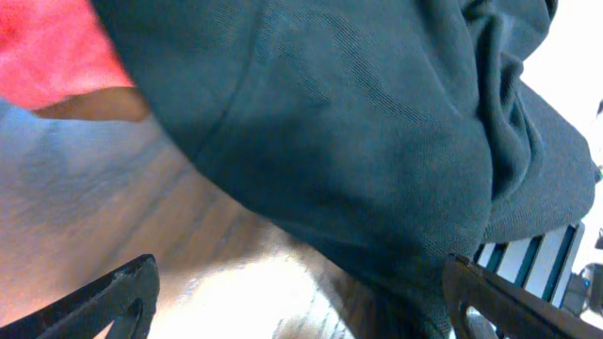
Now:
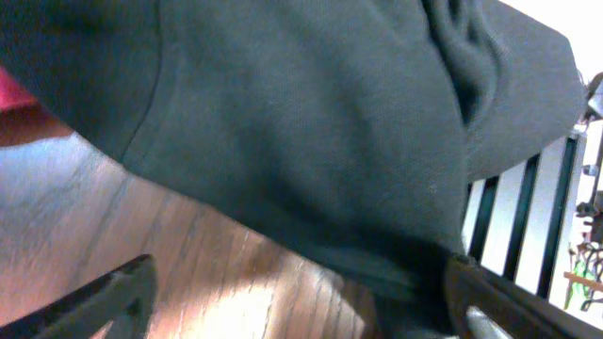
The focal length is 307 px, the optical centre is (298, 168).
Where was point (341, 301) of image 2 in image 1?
[345, 329]
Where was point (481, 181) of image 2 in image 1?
[493, 245]
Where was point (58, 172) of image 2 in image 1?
[120, 153]
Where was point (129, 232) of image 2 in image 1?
[171, 223]
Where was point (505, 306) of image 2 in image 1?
on the gripper
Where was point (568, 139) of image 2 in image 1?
[569, 228]
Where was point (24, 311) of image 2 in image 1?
[58, 276]
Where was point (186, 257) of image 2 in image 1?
[217, 258]
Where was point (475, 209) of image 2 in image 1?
hidden
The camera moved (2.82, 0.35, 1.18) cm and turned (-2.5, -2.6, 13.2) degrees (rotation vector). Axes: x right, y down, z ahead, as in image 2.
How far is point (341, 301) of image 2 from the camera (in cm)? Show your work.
Same point in image 1: (345, 329)
Lens distortion: small
Corrected for the turn = (345, 329) rotated by (2.5, 2.6, -13.2) degrees = (392, 298)
Parallax in x = 392 - 341 = 51 px
Pixels from centre = 392 - 298 = 94 px
Depth = (focal length * move right - pixels from centre * move ahead) / parallax = (307 * 2.82 - 94 * 1.18) / 51 = (865.74 - 110.92) / 51 = 754.82 / 51 = 14.8 cm
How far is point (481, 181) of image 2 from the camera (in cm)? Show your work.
Same point in image 1: (493, 245)
Lens distortion: small
Corrected for the turn = (493, 245) rotated by (2.5, 2.6, -13.2) degrees = (523, 184)
Parallax in x = 523 - 481 = 42 px
Pixels from centre = 523 - 298 = 225 px
Depth = (focal length * move right - pixels from centre * move ahead) / parallax = (307 * 2.82 - 225 * 1.18) / 42 = (865.74 - 265.5) / 42 = 600.24 / 42 = 14.3 cm
